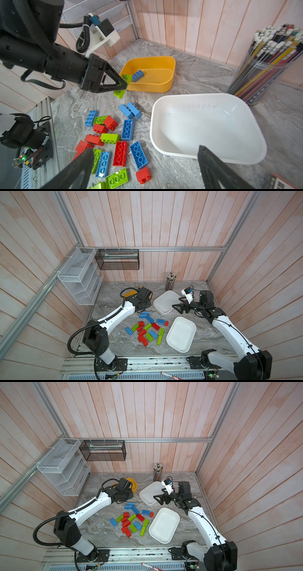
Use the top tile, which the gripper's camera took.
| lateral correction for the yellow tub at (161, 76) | Right |
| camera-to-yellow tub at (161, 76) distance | 49.2 centimeters |
